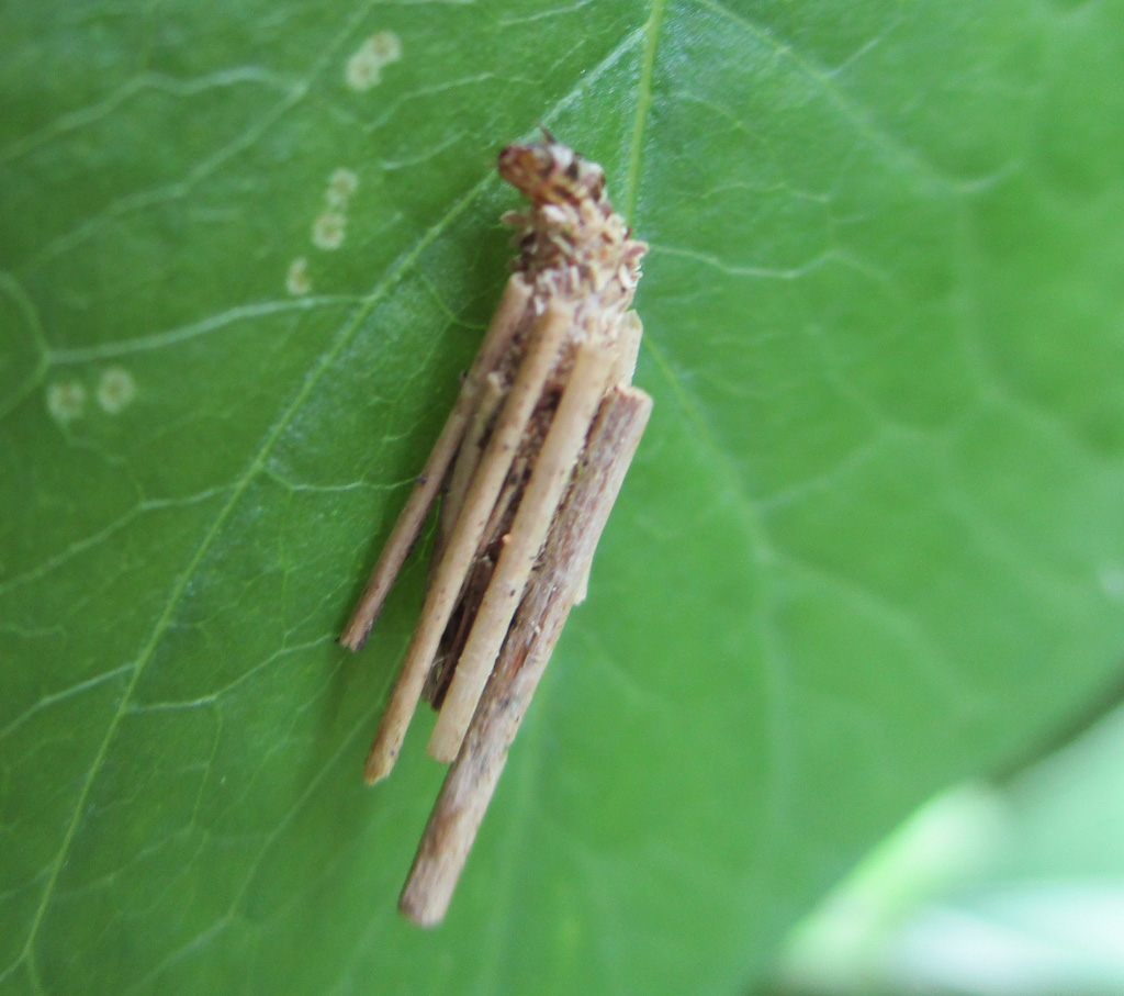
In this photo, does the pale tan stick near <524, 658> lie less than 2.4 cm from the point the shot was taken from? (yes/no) no
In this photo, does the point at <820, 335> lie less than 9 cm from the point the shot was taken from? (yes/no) yes
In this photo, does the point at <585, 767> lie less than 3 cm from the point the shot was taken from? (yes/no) no
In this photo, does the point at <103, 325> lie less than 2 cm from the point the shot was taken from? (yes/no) no
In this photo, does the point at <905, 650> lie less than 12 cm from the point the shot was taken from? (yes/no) yes
